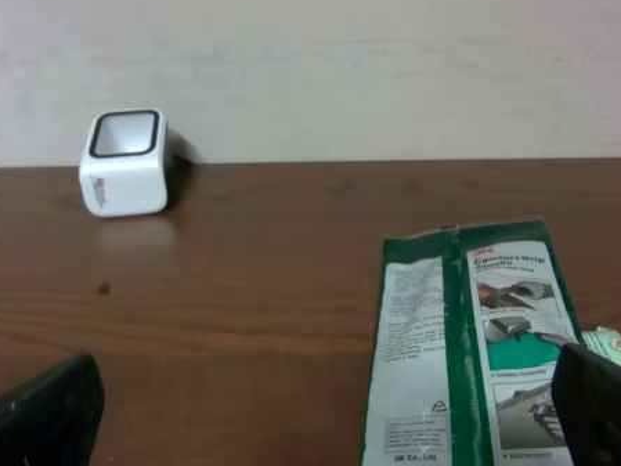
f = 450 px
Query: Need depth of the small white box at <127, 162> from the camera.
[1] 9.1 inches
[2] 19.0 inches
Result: [2] 19.0 inches
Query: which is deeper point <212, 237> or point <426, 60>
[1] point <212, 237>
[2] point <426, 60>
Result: [2] point <426, 60>
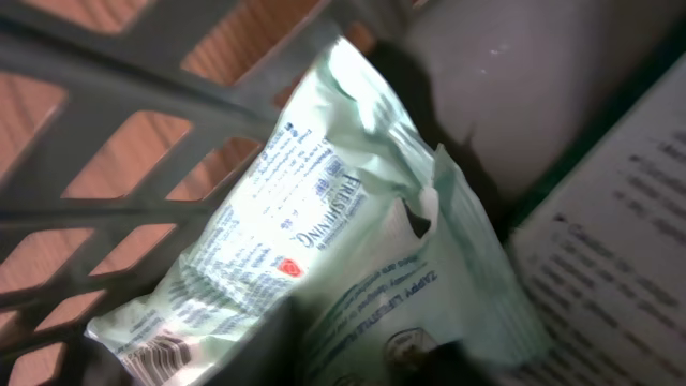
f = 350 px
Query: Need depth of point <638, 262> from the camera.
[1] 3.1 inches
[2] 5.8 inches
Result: [1] 3.1 inches
